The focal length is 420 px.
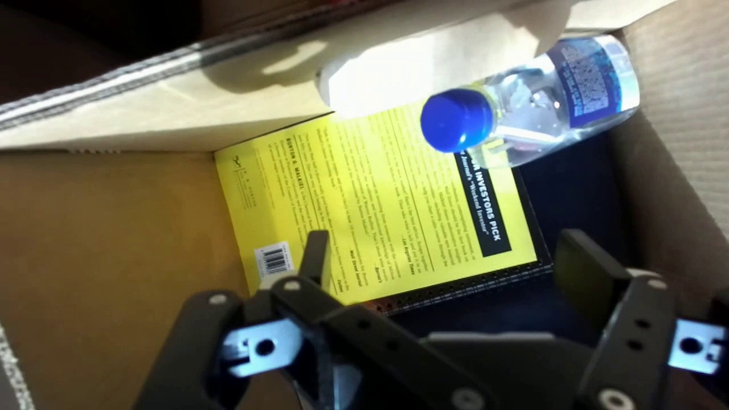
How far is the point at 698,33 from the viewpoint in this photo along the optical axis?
232 millimetres

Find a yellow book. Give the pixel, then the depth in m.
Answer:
(369, 200), 0.303 m

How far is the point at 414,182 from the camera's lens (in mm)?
297

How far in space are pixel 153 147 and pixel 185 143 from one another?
0.023 meters

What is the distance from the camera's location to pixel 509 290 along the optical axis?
0.328m

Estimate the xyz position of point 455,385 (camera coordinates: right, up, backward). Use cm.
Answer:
(1.5, -3.1, -7.3)

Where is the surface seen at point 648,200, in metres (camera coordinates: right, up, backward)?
(0.209, 0.005, -0.311)

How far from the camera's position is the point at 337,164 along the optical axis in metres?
0.306

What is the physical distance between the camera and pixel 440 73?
172mm

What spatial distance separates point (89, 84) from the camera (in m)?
0.109

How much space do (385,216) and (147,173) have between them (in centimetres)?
15.5

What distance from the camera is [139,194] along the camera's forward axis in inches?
8.03

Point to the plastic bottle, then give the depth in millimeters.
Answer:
[533,109], 205 millimeters

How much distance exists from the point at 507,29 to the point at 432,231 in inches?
6.28

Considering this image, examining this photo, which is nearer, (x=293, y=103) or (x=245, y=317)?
(x=245, y=317)

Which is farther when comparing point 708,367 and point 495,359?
point 708,367

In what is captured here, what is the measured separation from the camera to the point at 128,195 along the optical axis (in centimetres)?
19.4

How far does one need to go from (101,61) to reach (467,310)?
310mm

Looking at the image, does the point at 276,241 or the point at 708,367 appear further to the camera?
the point at 276,241
